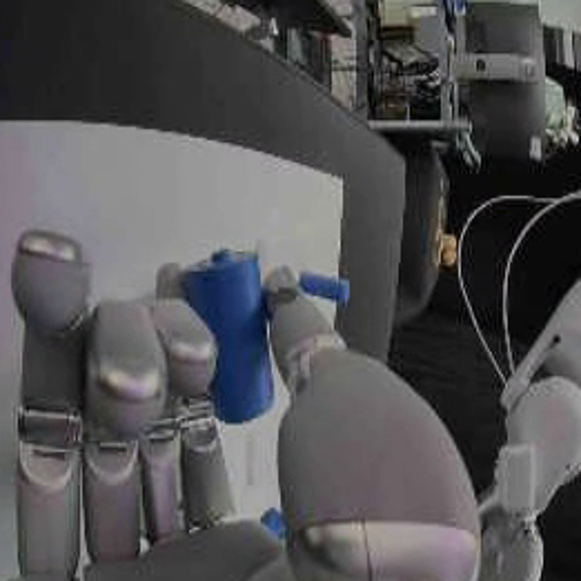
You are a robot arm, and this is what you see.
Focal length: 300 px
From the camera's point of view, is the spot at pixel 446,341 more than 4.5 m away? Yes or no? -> No.
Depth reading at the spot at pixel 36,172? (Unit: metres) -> 0.086 m.
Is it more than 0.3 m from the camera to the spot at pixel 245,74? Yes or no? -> No.
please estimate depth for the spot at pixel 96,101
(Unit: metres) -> 0.104 m.
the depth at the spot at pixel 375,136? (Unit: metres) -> Somewhere near 0.423 m.
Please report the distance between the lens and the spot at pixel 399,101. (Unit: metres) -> Roughly 1.209 m.
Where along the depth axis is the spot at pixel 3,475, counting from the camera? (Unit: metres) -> It's 0.075 m away.
